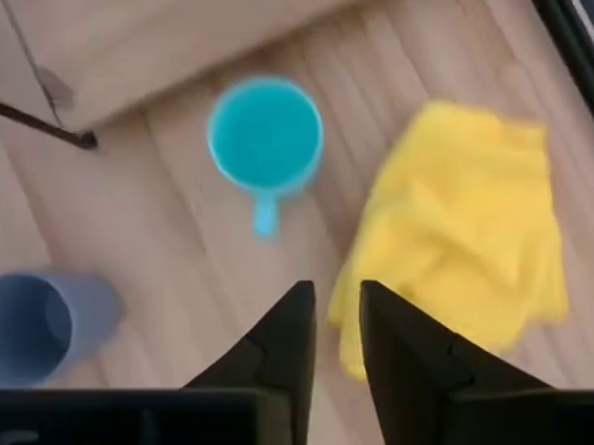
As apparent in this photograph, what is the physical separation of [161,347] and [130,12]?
30.4 centimetres

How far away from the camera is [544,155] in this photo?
36.8 cm

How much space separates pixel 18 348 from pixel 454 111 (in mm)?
424

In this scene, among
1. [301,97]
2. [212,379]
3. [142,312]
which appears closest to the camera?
[212,379]

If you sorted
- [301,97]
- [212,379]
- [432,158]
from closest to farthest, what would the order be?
1. [212,379]
2. [301,97]
3. [432,158]

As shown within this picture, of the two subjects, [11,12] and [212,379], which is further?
[11,12]

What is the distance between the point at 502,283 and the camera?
1.223ft

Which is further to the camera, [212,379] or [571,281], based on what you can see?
[571,281]

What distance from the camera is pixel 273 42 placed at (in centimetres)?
42.3

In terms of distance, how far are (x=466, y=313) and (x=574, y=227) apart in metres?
0.15

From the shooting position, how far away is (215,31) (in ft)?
1.25

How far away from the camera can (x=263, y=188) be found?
0.33 m

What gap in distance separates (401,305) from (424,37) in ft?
1.30

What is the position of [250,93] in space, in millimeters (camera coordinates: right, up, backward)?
(-35, 98, -332)

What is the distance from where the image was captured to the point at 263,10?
0.38 meters

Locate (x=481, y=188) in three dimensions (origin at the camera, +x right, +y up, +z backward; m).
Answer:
(0.161, 0.030, -0.378)

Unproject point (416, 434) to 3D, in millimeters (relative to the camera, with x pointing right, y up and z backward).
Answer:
(19, -34, -70)

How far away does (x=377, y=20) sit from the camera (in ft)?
1.38

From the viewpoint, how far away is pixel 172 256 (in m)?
0.41

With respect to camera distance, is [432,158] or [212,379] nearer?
[212,379]

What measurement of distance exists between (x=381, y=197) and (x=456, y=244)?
0.247ft

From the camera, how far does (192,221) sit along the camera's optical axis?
41.4 centimetres

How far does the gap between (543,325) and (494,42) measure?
0.27 m
